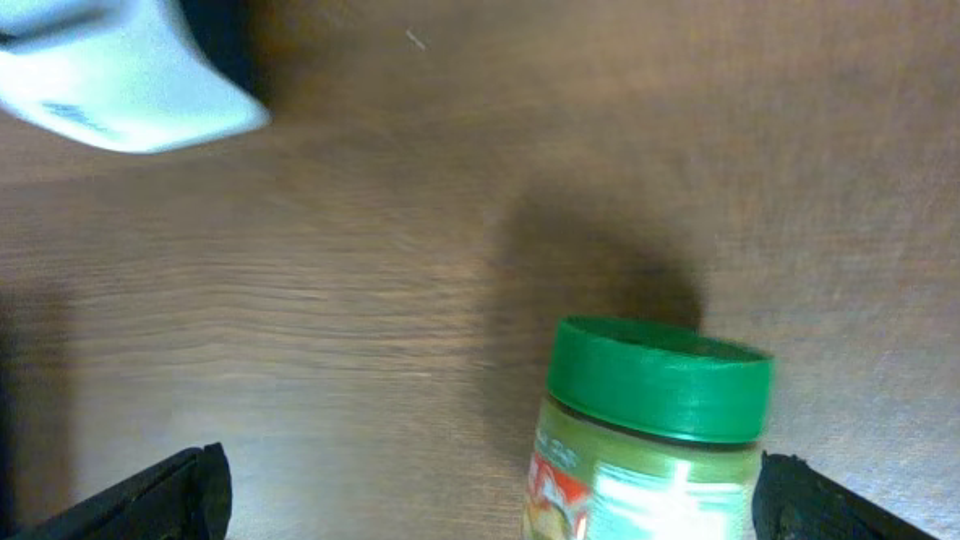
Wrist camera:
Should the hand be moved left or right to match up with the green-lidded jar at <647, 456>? right
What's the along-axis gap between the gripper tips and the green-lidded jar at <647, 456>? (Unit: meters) 0.033
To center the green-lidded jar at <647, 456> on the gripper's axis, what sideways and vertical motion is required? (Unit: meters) 0.043 right / 0.023 down
